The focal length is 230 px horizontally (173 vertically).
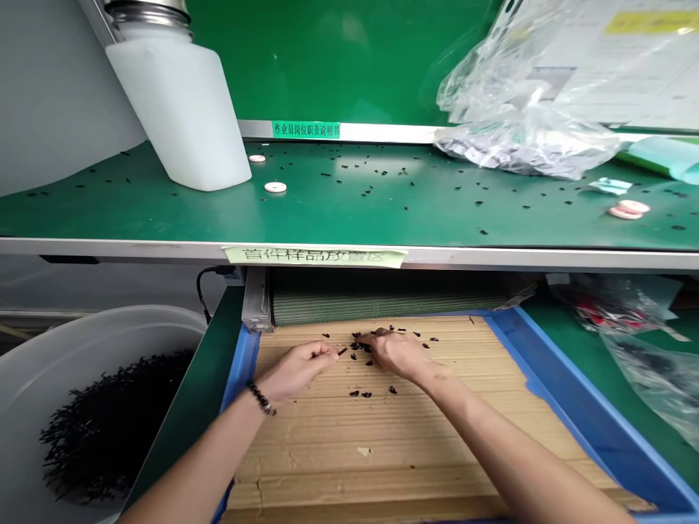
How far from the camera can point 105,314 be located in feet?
2.084

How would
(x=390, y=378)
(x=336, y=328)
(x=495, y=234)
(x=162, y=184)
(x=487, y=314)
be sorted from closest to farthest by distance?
(x=495, y=234)
(x=162, y=184)
(x=390, y=378)
(x=336, y=328)
(x=487, y=314)

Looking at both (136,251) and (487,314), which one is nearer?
(136,251)

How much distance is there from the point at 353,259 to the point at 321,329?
39.6 centimetres

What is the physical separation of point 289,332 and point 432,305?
0.290m

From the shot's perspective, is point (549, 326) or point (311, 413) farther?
point (549, 326)

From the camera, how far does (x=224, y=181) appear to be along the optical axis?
18.1 cm

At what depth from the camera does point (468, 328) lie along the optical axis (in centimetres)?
54.4

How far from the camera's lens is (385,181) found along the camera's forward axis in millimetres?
235

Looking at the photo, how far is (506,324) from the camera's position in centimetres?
54.8

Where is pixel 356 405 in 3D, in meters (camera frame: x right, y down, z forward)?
(0.010, 0.311, 0.379)

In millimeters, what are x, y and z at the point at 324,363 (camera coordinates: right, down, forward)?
(-37, 190, 322)

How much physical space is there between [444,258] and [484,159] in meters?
0.238

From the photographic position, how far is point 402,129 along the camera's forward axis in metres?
0.328

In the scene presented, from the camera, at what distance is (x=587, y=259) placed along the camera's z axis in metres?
0.170

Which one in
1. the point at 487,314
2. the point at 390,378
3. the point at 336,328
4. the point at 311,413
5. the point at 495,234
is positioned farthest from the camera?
the point at 487,314

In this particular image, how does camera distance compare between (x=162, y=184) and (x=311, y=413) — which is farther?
(x=311, y=413)

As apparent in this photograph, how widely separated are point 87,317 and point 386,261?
0.983m

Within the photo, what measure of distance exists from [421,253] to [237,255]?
0.113 m

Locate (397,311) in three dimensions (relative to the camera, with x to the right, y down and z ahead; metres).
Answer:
(0.083, 0.117, 0.418)

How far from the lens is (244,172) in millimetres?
195

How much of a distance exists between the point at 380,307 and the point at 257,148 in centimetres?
36.6

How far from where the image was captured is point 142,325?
72.0 cm
